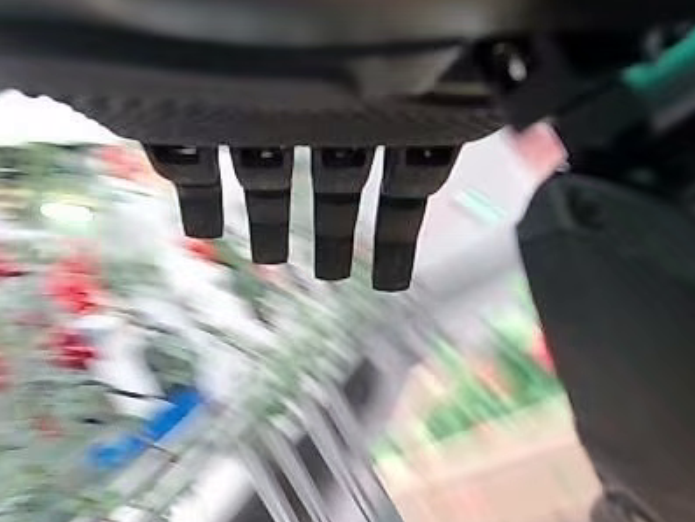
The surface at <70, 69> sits 5.7 centimeters from the camera.
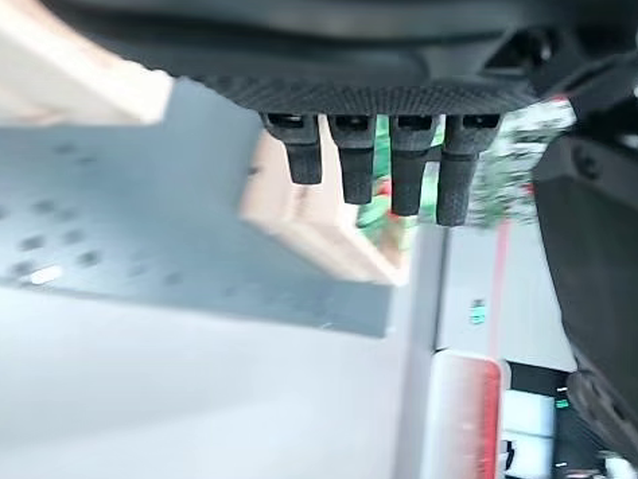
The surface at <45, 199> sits 32.5 centimeters from the camera.
